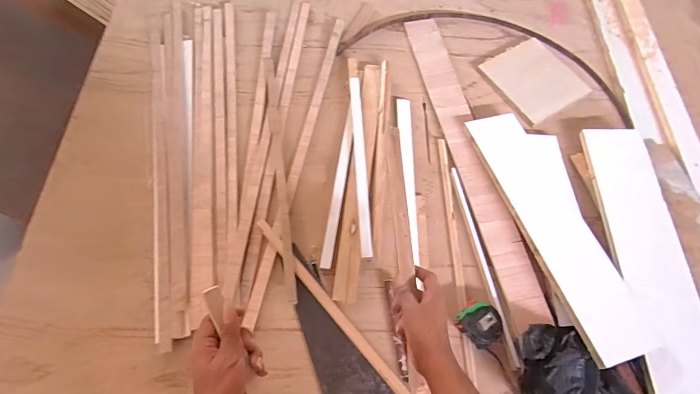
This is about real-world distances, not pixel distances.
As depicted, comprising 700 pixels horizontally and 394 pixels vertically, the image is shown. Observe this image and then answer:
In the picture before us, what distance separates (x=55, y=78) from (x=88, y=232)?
3.789 feet

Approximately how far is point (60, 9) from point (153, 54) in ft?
2.877

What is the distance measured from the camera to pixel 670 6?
974 millimetres

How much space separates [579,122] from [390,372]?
2.291 ft

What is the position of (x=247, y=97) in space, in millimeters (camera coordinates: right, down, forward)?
(-242, -234, 891)

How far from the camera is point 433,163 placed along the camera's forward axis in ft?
2.718

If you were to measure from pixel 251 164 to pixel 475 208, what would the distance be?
1.552ft

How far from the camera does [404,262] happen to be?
22.95 inches

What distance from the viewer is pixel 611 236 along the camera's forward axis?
72.9cm

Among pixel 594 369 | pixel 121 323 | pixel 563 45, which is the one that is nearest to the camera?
pixel 594 369

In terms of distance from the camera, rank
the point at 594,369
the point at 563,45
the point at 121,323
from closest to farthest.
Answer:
the point at 594,369 < the point at 121,323 < the point at 563,45

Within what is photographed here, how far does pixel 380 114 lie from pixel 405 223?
344mm

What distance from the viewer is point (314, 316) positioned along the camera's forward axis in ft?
2.232

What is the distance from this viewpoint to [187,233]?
2.379 ft

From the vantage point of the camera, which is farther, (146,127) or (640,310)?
(146,127)

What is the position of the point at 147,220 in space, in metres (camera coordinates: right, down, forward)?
(-0.396, 0.046, 0.743)

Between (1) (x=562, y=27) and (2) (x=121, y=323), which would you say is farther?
(1) (x=562, y=27)

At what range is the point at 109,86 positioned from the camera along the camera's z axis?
0.867 m

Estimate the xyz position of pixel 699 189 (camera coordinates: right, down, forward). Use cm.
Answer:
(70.9, -1.5, 76.9)

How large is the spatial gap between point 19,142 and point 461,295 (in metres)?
1.720

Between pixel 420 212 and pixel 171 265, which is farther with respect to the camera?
pixel 420 212

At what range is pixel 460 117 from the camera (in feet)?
2.807

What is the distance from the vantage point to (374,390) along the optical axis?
2.081 feet
